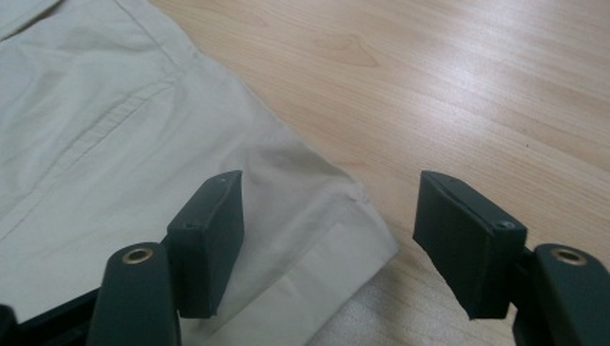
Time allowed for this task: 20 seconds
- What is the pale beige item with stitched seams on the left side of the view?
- A piece of fabric, likely a garment
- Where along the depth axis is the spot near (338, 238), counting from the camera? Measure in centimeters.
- 9.3 cm
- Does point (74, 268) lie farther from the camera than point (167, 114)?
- no
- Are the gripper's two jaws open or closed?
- The jaws are open, with a wide gap between them.
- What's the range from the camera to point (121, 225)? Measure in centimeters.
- 11.2 cm
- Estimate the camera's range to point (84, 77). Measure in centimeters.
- 14.9 cm
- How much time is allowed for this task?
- 20 seconds
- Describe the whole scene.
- A beige piece of fabric, probably a garment, lies on a light wood-grain surface, with one corner pointing to the right. Two dark gripper fingers reach in from the bottom left and bottom right, on either side of that corner. Light reflects off the surface at the upper right.
